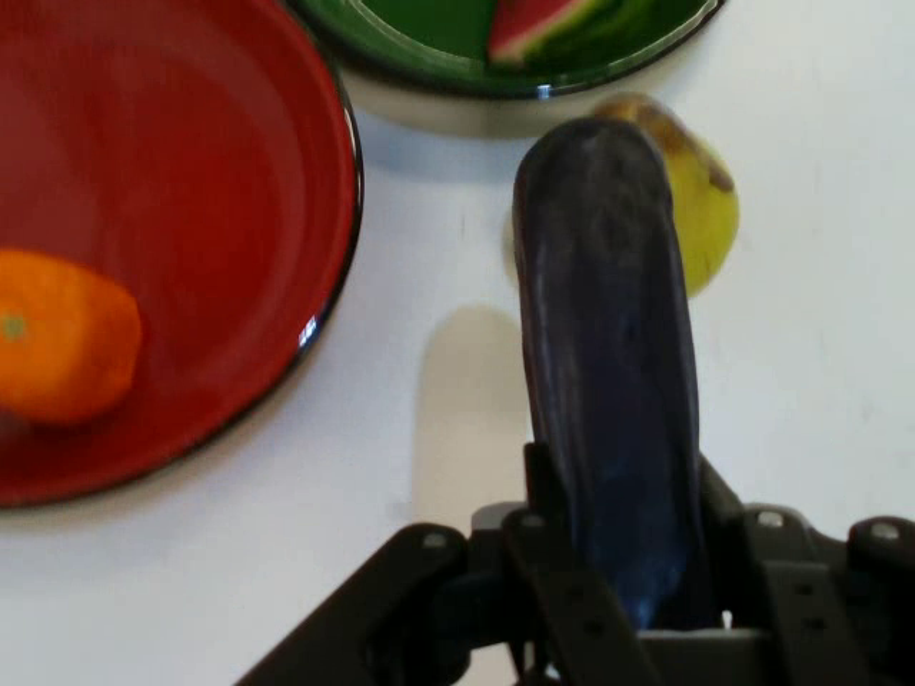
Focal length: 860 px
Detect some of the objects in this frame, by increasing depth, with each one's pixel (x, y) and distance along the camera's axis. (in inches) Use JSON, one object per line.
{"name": "yellow-green pear", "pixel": [705, 197], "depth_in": 11.3}
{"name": "red plate", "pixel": [200, 156], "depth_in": 14.2}
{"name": "green plate", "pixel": [441, 45], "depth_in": 15.0}

